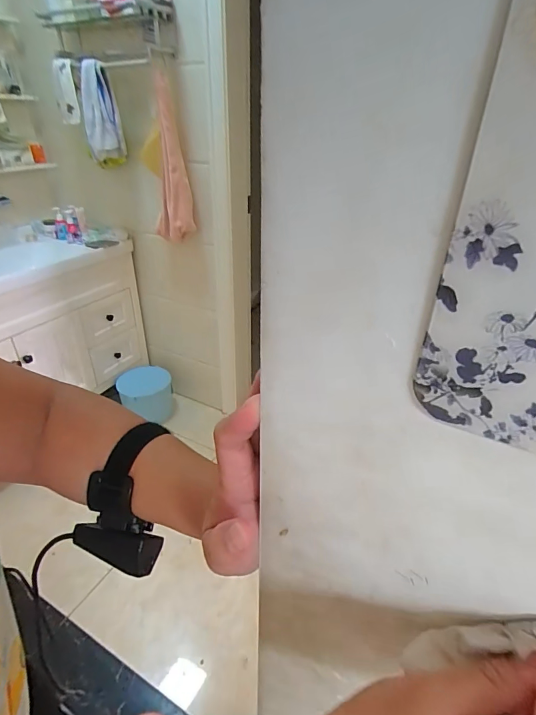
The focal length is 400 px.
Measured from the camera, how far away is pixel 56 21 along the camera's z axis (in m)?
1.218

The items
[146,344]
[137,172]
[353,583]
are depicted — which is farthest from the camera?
[146,344]

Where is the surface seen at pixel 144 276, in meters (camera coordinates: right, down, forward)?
(-0.545, -0.357, 1.755)

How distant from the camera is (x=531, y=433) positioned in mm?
128

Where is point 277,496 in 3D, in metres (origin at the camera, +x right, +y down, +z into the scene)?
(0.005, 0.073, 0.210)

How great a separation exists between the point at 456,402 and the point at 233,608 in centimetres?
136.7

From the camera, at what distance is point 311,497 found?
0.648 feet

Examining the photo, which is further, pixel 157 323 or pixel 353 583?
pixel 157 323

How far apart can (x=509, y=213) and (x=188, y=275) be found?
165.8 centimetres

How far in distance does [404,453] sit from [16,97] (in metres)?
1.929

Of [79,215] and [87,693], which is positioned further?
[79,215]

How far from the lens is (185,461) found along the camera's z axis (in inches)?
12.43

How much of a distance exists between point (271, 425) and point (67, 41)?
1681 millimetres

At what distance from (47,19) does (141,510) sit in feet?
5.257

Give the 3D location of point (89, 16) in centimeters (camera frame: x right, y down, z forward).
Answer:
(-50.3, -96.2, 112.2)

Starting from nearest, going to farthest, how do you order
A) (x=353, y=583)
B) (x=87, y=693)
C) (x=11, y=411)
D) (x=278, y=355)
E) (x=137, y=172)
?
(x=278, y=355), (x=353, y=583), (x=11, y=411), (x=87, y=693), (x=137, y=172)

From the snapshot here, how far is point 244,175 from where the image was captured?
1.346 meters

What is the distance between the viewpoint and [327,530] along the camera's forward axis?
0.665ft

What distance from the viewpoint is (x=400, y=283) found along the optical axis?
129 mm

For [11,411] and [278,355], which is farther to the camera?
[11,411]

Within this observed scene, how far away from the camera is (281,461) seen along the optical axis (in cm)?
19.7

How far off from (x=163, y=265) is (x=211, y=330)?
1.140ft

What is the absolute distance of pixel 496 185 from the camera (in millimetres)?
102
